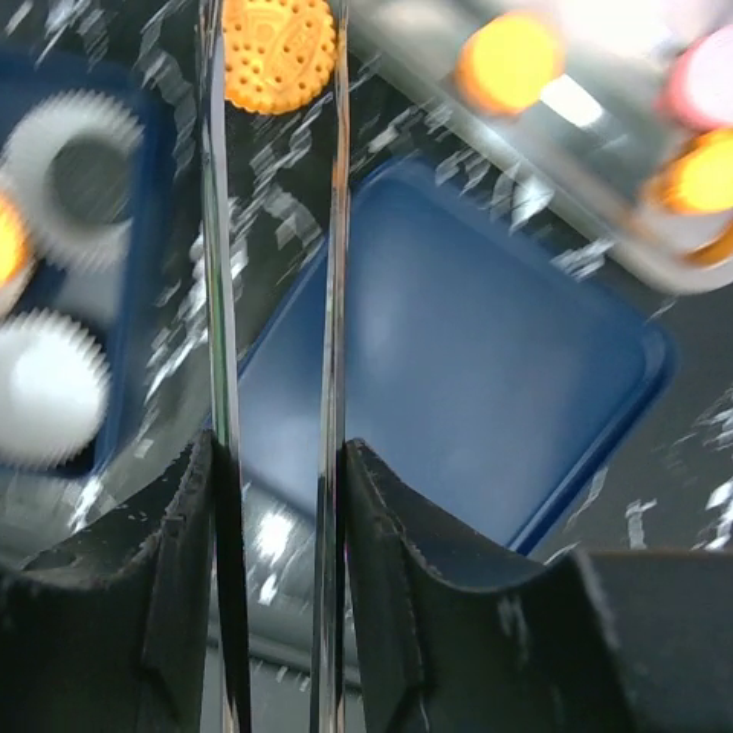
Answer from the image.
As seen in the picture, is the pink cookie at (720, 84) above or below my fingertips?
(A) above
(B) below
A
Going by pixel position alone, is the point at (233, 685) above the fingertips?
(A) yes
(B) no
B
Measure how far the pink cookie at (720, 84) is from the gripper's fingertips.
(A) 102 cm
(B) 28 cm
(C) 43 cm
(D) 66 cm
B
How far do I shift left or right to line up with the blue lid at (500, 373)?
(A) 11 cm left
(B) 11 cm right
B
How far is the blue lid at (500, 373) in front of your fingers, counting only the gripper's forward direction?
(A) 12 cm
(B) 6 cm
A
